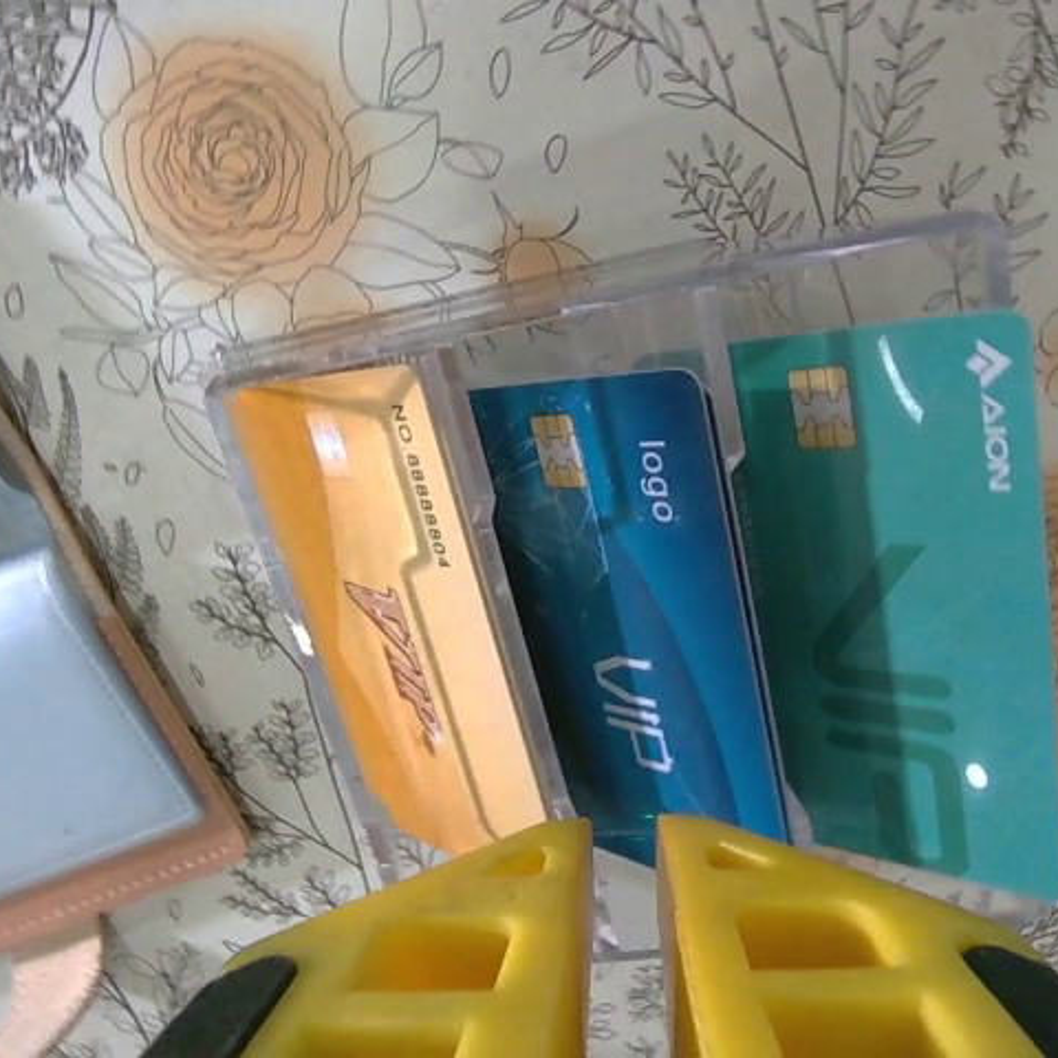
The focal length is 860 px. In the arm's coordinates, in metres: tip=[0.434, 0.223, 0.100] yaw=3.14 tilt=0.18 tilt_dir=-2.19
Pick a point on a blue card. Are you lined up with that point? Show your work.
Blue card: pixel (622, 640)
Where the gripper would land: (592, 672)
Gap right in the image ≈ 0.004 m
Gap up in the image ≈ 0.007 m
Image right, in the arm's axes = (cos(yaw), sin(yaw)) = (cos(3.14), sin(3.14)) = (-1.000, 0.002)
Image up, in the arm's axes = (-sin(yaw), cos(yaw)) = (-0.002, -1.000)
Move = gap right * image right + gap up * image up = 0.004 * (-1.000, 0.002) + 0.007 * (-0.002, -1.000) = (-0.004, -0.007) m
Target = tip + move = (0.434, 0.223) + (-0.004, -0.007) = (0.430, 0.216) m
Length of the move = sqrt((-0.004)^2 + (-0.007)^2) = 0.008 m
Lined up (within 0.02 m)? 0.008 < 0.02, so yes
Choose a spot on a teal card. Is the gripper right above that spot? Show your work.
Teal card: pixel (909, 598)
Where the gripper would land: (592, 672)
Gap right in the image ≈ 0.042 m
Gap up in the image ≈ 0.018 m
Image right, in the arm's axes = (cos(yaw), sin(yaw)) = (cos(3.14), sin(3.14)) = (-1.000, 0.002)
Image up, in the arm's axes = (-sin(yaw), cos(yaw)) = (-0.002, -1.000)
Move = gap right * image right + gap up * image up = 0.042 * (-1.000, 0.002) + 0.018 * (-0.002, -1.000) = (-0.042, -0.018) m
Target = tip + move = (0.434, 0.223) + (-0.042, -0.018) = (0.392, 0.205) m
Length of the move = sqrt((-0.042)^2 + (-0.018)^2) = 0.046 m
Lined up (within 0.02 m)? 0.046 >= 0.02, so no
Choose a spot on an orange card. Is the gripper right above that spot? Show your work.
Orange card: pixel (380, 640)
Where the gripper would land: (592, 672)
Gap right in the image ≈ -0.035 m
Gap up in the image ≈ 0.001 m
Image right, in the arm's axes = (cos(yaw), sin(yaw)) = (cos(3.14), sin(3.14)) = (-1.000, 0.002)
Image up, in the arm's axes = (-sin(yaw), cos(yaw)) = (-0.002, -1.000)
Move = gap right * image right + gap up * image up = -0.035 * (-1.000, 0.002) + 0.001 * (-0.002, -1.000) = (0.035, -0.001) m
Target = tip + move = (0.434, 0.223) + (0.035, -0.001) = (0.469, 0.222) m
Length of the move = sqrt(0.035^2 + (-0.001)^2) = 0.035 m
Lined up (within 0.02 m)? 0.035 >= 0.02, so no
